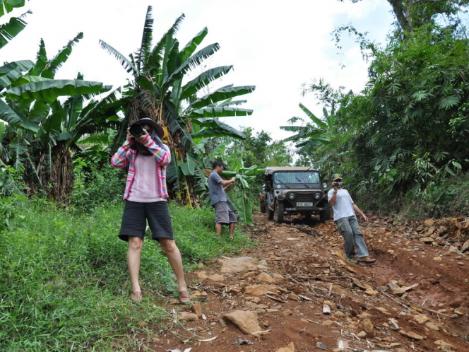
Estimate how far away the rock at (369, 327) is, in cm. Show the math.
Edge pixels: (364, 318), (373, 337)
Physical size ≈ 18.2 cm
Size in pixels = √((373 - 364)² + (337 - 318)²) = 21 px
Focal length ≈ 360 px
Depth = focal length · physical size / size in pixels = 360 · 18.2 / 21 = 312.0 cm
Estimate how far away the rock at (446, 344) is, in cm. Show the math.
Edge pixels: (436, 340), (455, 348)
Physical size ≈ 18.9 cm
Size in pixels = √((455 - 436)² + (348 - 340)²) = 21 px
Depth = focal length · physical size / size in pixels = 360 · 18.9 / 21 = 324.0 cm
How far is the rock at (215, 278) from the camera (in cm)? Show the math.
Edge pixels: (208, 276), (225, 279)
Physical size ≈ 21.5 cm
Size in pixels = √((225 - 208)² + (279 - 276)²) = 17 px
Depth = focal length · physical size / size in pixels = 360 · 21.5 / 17 = 455.3 cm
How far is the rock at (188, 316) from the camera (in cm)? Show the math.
Edge pixels: (177, 315), (198, 318)
Physical size ≈ 18.7 cm
Size in pixels = √((198 - 177)² + (318 - 315)²) = 21 px
Depth = focal length · physical size / size in pixels = 360 · 18.7 / 21 = 320.6 cm
